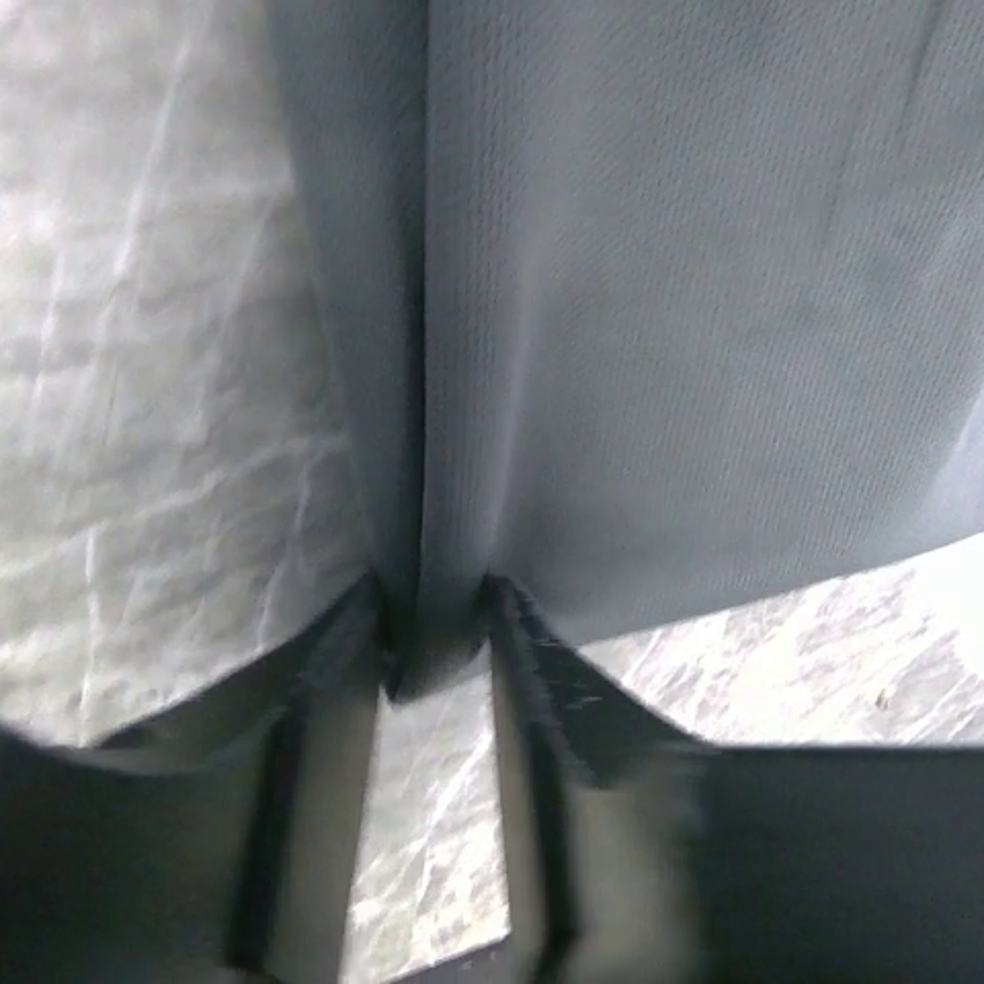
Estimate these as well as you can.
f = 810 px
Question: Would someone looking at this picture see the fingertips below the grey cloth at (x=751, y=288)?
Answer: yes

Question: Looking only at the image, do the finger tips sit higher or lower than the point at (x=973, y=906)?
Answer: higher

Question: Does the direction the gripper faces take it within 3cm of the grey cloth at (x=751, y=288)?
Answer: no

